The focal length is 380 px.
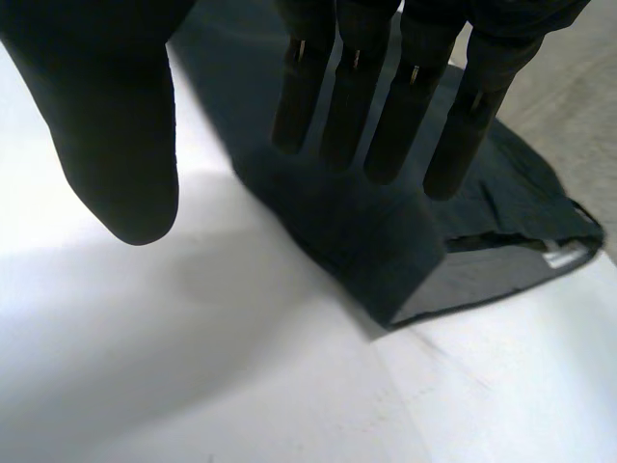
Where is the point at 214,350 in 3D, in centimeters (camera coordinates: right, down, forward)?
(-4.0, 5.4, 16.7)

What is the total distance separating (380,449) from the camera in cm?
17.5

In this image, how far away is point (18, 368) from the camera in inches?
5.34

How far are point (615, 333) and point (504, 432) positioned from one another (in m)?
0.26

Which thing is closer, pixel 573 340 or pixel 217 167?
pixel 217 167

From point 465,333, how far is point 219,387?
170 millimetres

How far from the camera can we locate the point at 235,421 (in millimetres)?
155

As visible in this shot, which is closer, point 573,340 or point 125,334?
point 125,334

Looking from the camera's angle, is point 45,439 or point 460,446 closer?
point 45,439

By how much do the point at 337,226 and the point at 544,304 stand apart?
23.7 cm

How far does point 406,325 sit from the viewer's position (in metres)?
0.23

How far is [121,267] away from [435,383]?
0.578 ft

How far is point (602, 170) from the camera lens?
0.56 metres

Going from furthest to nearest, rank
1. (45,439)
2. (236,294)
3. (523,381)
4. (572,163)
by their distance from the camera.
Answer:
(572,163)
(523,381)
(236,294)
(45,439)

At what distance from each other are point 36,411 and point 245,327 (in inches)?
3.24

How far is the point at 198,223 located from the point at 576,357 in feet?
1.07

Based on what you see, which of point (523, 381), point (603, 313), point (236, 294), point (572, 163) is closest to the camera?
point (236, 294)

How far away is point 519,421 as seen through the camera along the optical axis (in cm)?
23.4

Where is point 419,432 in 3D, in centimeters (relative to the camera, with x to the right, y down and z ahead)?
(5.8, 10.3, 19.0)

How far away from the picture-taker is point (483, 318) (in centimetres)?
27.2

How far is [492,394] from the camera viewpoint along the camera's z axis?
0.769ft

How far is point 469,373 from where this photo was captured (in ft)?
0.77

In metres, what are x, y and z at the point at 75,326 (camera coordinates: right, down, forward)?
(-0.091, 0.039, 0.150)
